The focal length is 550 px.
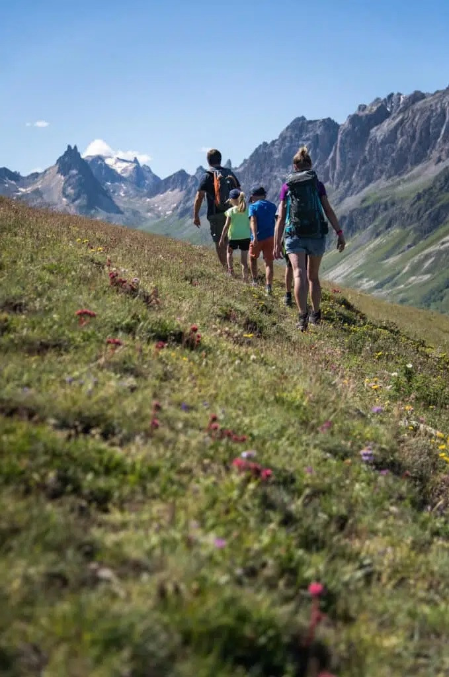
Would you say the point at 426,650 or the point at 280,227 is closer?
the point at 426,650

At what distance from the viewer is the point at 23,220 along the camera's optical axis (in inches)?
519

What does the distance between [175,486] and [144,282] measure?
666cm

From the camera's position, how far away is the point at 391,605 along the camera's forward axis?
3588 millimetres

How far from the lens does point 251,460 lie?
4680 mm

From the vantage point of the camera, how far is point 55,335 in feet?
20.6

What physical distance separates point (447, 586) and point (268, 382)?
3.09 metres

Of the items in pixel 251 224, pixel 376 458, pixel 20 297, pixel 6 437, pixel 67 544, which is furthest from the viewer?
pixel 251 224

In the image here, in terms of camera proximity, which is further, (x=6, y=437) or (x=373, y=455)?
(x=373, y=455)

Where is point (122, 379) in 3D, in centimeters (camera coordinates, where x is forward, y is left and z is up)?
(561, 104, -42)

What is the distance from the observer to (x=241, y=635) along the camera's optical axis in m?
2.77

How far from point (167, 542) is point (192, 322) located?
19.2 ft

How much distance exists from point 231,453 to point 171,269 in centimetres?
914

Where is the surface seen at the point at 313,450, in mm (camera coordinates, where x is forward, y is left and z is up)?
(5266, -853, -1068)

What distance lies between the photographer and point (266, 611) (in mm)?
2908

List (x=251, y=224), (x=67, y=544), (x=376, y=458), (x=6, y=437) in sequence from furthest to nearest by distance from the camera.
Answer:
(x=251, y=224) > (x=376, y=458) > (x=6, y=437) > (x=67, y=544)

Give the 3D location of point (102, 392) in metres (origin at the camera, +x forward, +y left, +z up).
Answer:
(4.97, 1.10, -0.48)

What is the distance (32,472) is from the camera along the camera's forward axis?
3674mm

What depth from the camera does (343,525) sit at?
4516 mm

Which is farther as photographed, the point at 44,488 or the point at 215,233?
the point at 215,233

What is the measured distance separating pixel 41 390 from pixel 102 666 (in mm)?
2928

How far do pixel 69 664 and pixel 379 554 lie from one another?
8.48ft

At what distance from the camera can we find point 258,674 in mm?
2654
